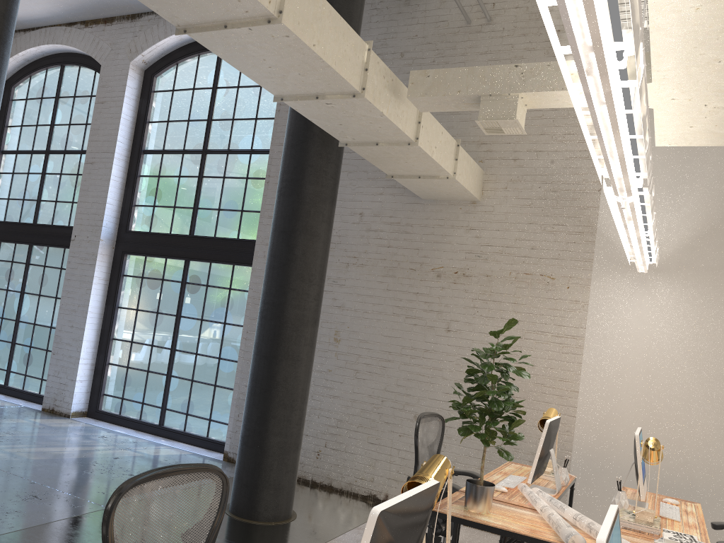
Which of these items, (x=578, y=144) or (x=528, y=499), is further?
(x=578, y=144)

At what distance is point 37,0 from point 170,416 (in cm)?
587

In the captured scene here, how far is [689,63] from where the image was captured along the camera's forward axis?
2.96 metres

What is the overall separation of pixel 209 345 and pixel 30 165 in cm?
449

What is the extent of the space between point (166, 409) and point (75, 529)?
11.3 feet

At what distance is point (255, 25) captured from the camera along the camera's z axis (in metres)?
2.93

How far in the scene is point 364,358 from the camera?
633 centimetres

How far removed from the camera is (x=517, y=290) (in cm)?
575

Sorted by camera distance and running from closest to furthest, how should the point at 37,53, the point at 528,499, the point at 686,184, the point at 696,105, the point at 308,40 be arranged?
the point at 308,40 < the point at 696,105 < the point at 528,499 < the point at 686,184 < the point at 37,53

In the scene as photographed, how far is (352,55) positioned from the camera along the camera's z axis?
3.53 meters

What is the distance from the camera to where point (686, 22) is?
2.61 m

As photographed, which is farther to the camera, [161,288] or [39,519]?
[161,288]

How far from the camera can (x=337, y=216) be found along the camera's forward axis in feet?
21.9

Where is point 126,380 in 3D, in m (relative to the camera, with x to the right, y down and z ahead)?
(-3.05, 1.29, 8.12)

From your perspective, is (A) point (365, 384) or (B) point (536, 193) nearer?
(B) point (536, 193)

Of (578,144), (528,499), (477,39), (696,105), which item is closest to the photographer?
(696,105)

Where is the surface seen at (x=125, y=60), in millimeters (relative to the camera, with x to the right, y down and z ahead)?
(-3177, -2965, 8422)

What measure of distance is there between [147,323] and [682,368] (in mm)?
6151

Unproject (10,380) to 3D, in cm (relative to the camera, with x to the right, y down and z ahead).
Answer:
(-509, 144, 909)

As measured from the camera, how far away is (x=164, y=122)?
8402 mm

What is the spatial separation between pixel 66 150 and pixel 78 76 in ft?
3.67

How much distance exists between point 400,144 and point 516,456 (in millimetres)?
2963

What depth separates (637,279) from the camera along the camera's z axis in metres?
5.32
